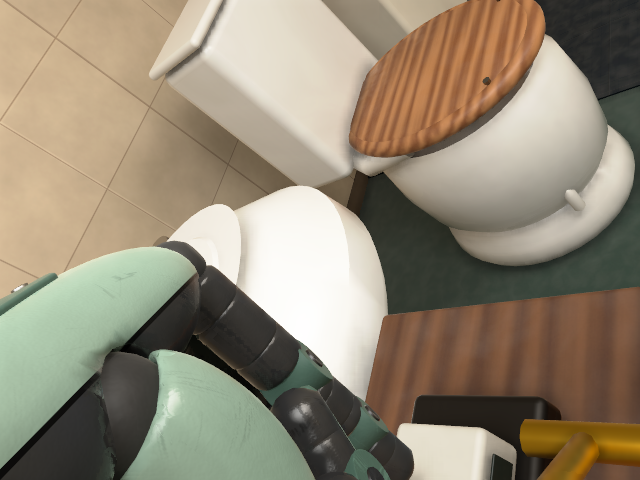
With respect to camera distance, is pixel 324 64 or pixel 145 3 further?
pixel 145 3

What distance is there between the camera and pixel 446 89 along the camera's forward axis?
126.1cm

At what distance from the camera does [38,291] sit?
0.08m

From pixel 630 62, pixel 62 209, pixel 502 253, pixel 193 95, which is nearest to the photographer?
pixel 193 95

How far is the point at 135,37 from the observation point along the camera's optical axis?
1.69m

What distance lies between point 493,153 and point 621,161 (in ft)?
1.35

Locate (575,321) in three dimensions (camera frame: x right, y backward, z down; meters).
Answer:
(0.209, -0.464, 0.067)

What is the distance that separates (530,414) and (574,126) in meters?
1.03

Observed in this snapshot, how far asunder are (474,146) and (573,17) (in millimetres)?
1013

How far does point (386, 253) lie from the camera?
2.01 m

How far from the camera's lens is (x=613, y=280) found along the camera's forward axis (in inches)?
54.06

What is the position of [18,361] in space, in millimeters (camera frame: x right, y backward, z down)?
(-35, -66, 14)

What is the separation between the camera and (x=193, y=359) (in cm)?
8.2

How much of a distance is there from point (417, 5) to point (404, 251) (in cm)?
79.4

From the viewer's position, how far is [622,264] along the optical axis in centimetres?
137.8

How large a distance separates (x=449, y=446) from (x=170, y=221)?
1390 millimetres

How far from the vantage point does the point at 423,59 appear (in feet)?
4.57

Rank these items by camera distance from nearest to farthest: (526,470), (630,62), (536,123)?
(526,470) → (536,123) → (630,62)

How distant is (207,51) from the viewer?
1209 millimetres

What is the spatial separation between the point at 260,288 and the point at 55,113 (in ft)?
3.58

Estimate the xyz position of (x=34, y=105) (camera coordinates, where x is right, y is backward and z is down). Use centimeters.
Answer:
(-72.8, -144.9, -34.3)

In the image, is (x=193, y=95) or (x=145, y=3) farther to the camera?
(x=145, y=3)

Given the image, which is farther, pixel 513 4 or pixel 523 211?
pixel 523 211
